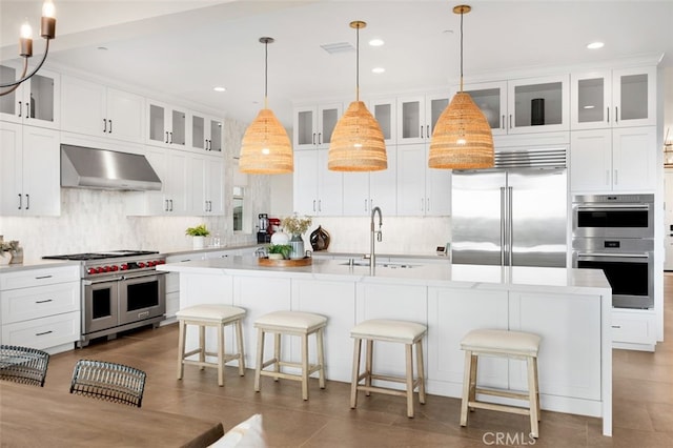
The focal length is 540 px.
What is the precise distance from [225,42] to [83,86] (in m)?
1.92

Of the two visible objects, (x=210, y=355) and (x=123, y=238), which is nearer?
(x=210, y=355)

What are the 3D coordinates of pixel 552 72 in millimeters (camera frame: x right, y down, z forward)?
(2199, -1547, 5496)

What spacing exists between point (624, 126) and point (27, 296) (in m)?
5.86

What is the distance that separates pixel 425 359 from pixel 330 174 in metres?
3.60

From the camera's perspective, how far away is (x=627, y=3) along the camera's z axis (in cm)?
389

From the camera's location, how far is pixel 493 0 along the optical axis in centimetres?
378

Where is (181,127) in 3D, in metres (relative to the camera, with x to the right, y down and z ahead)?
(-2.03, -1.26, 7.07)

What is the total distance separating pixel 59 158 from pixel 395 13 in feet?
11.9

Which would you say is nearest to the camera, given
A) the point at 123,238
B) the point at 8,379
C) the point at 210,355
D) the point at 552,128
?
the point at 8,379

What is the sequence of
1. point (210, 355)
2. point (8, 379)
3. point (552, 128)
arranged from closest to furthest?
point (8, 379) → point (210, 355) → point (552, 128)

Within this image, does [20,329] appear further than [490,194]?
No

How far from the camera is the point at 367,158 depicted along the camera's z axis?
4.03 meters

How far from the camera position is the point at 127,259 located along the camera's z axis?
580 cm

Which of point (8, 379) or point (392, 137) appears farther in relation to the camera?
point (392, 137)

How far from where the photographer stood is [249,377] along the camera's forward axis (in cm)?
434

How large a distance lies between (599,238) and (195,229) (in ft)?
16.0

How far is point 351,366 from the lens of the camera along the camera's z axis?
4.12 metres

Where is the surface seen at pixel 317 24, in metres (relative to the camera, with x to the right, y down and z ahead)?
(-0.15, -1.57, 4.25)

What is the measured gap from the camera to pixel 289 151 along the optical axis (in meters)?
4.46

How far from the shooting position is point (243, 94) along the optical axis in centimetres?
661

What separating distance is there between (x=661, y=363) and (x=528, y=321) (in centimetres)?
207

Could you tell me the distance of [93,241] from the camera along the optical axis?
6.17m
